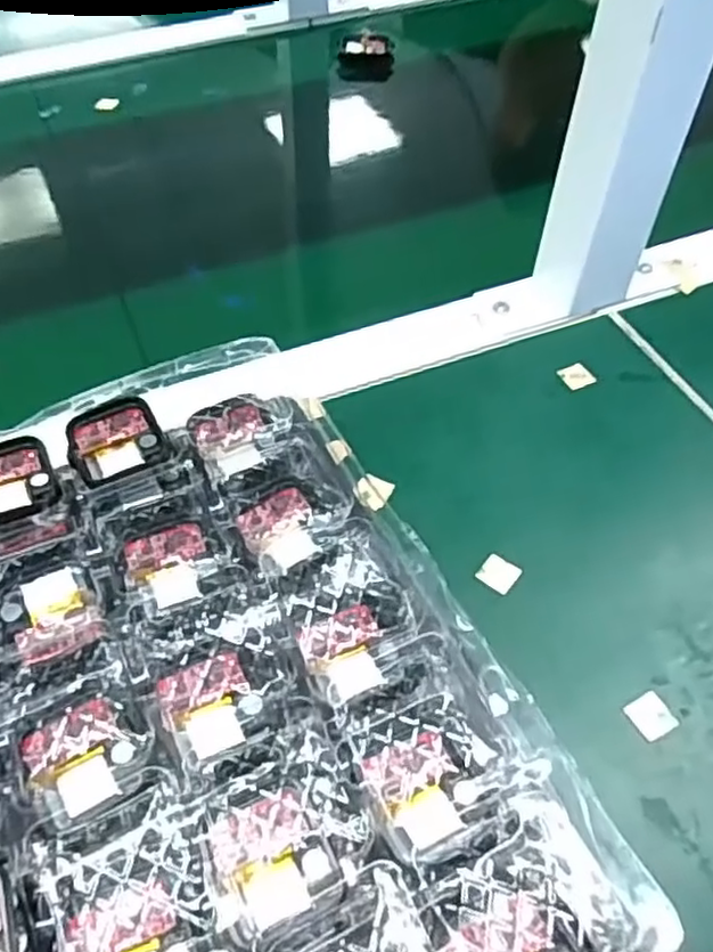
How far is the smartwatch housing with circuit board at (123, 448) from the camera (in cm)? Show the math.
Edges: (69, 461), (158, 424)
Actual size: about 4.1 cm
Size in the image = sqrt((158 - 69)^2 + (461 - 424)^2) = 96 px
Focal length: about 740 px
Distance from the camera = focal length * actual size / size in the image = 740 * 4.1 / 96 = 31.6 cm
